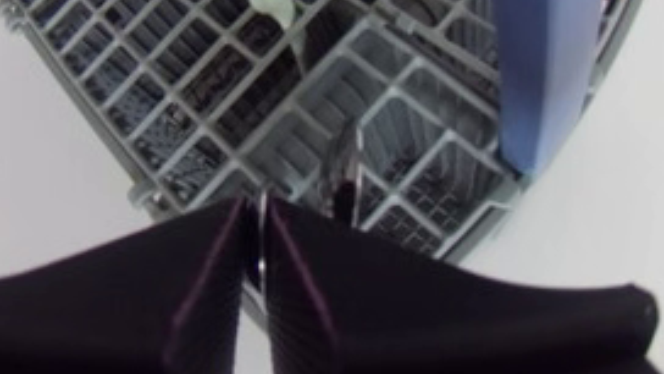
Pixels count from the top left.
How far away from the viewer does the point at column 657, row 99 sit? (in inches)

9.0

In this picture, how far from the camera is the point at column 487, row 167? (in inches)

4.8

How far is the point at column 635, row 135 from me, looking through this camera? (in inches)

9.0

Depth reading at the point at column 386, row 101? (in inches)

5.0

